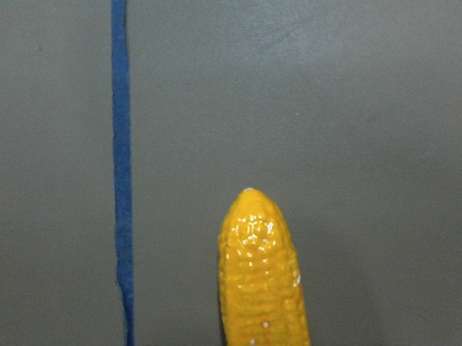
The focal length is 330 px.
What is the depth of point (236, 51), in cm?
18.1
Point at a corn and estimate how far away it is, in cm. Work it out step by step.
Pixel: (262, 304)
Endpoints: (219, 276), (297, 264)
Size in the image = √((297 − 219)² + (276 − 264)²) = 79 px
True size ≈ 3.5 cm
Depth = focal length × true size ÷ size in the image = 330 × 3.5 ÷ 79 = 14.6 cm
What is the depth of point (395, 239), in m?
0.178
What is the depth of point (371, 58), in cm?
17.7
